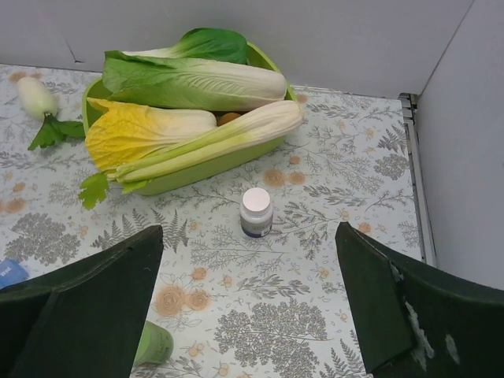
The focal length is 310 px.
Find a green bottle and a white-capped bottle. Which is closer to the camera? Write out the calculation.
Green bottle: pixel (153, 342), depth: about 33.7 cm
White-capped bottle: pixel (257, 213), depth: about 42.9 cm
Comparison: 33.7 < 42.9
Answer: green bottle
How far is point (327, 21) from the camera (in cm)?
55.6
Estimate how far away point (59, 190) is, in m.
0.548
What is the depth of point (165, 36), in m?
0.625
